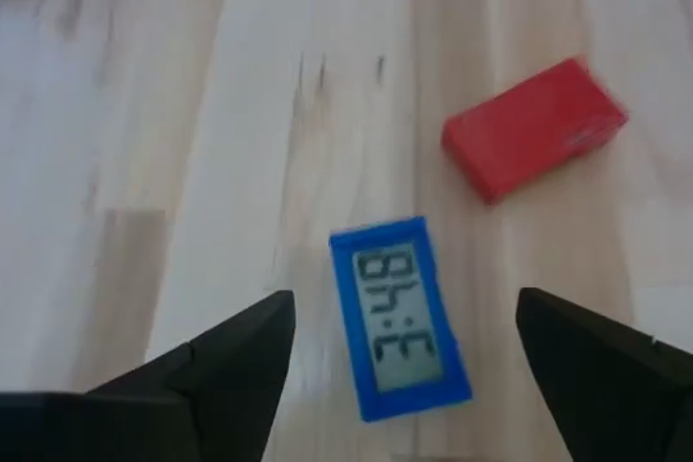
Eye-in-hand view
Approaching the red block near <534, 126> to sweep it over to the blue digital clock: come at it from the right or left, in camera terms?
right
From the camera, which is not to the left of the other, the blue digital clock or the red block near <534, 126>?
the red block
